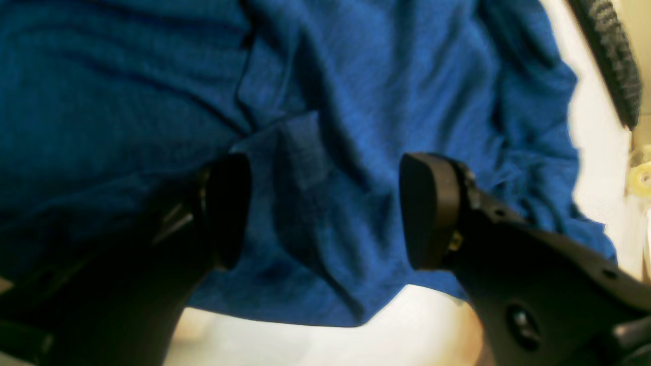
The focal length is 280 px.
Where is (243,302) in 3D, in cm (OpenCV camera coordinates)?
(-3.8, 5.1, 12.0)

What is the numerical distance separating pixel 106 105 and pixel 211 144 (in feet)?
0.122

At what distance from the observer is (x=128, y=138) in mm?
101

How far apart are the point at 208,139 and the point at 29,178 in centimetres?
5.7

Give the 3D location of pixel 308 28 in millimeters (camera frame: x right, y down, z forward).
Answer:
(-9, -67, 117)

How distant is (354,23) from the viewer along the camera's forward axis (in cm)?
12.8

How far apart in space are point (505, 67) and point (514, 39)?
0.056 feet

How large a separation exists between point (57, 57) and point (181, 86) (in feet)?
0.126

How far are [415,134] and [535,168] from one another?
0.129 metres

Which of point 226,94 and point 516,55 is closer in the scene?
point 226,94

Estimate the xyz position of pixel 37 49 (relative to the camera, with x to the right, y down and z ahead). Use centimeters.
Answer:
(-9.8, -4.6, 9.0)

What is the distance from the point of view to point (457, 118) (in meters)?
0.168

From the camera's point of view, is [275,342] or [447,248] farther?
[275,342]

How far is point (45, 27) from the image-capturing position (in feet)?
0.298

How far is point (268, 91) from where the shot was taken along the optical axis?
0.407 feet

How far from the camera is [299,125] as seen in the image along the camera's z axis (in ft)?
0.407

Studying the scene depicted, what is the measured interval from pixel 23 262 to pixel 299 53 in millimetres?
125

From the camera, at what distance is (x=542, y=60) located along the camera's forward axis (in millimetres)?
177

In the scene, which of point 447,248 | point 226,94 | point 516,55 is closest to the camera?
point 447,248

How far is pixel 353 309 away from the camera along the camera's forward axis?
143 mm

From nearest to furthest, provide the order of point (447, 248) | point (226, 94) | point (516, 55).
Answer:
point (447, 248) < point (226, 94) < point (516, 55)

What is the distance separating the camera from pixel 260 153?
12.2 centimetres
